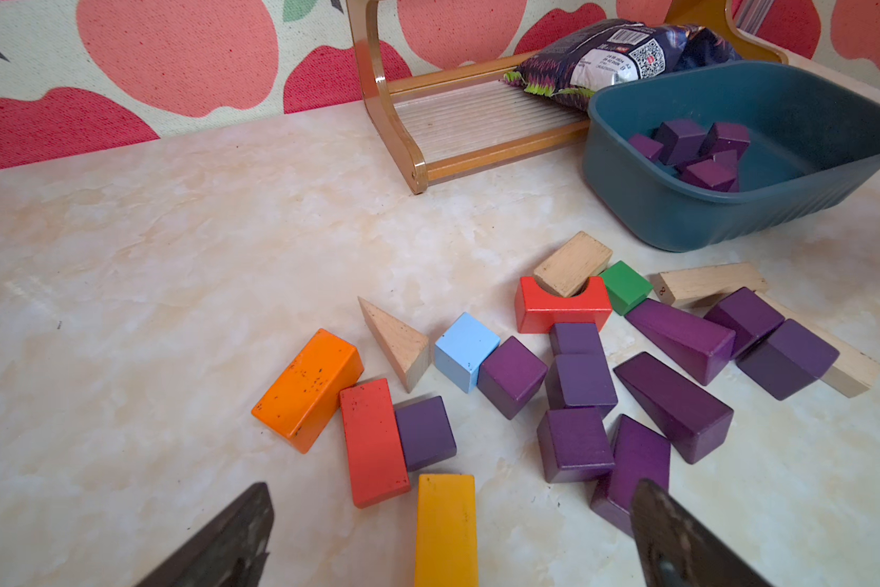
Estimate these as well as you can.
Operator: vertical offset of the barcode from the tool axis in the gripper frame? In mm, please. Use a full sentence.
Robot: In end-effector coordinates, the vertical delta from the gripper's pointing axis to the barcode is 145 mm up.
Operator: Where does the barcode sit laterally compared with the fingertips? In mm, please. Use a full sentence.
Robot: Centering the tool tip on the barcode calls for a sideways translation of 190 mm right.
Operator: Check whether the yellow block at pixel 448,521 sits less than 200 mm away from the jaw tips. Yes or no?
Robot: yes
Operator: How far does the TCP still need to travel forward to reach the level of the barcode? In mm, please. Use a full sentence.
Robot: To be level with the barcode, the gripper must still advance 375 mm.
